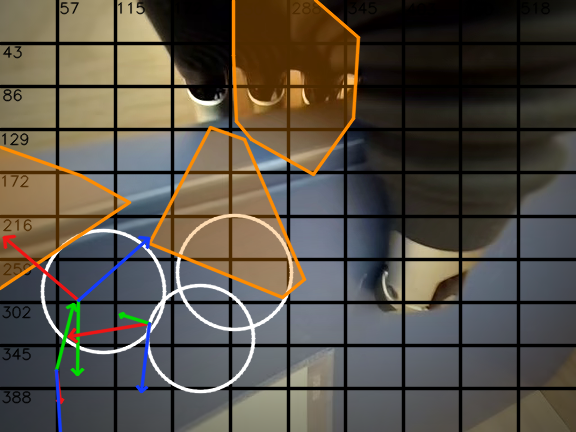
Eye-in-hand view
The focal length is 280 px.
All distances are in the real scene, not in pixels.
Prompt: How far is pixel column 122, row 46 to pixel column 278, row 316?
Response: It's about 0.125m.

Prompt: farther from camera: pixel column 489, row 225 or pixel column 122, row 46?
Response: The farther one is pixel column 122, row 46.

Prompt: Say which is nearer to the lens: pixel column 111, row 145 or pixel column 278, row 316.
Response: pixel column 111, row 145

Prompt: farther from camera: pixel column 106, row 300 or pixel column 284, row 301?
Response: Looks like pixel column 284, row 301.

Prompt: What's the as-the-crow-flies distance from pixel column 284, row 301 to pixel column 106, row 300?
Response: approx 0.048m

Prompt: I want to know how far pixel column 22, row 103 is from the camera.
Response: About 0.113m from the camera.

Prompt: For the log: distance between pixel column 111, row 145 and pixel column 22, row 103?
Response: ~0.084m

